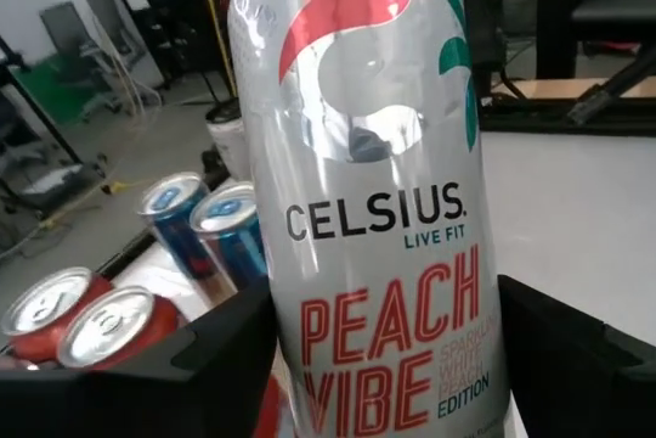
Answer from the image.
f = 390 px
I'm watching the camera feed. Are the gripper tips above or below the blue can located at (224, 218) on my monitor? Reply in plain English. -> In the image, the gripper tips are below the blue can located at (224, 218).
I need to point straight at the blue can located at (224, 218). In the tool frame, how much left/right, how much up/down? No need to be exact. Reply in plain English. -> Move the gripper 3 inches to the left and 1 inch down.
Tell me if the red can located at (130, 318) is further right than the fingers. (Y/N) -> N
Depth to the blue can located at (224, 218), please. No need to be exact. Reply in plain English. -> Depth: 10 inches.
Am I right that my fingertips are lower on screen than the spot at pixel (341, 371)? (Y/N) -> N.
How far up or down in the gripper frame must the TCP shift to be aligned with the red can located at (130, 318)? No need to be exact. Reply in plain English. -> 3 inches down in the wrist view.
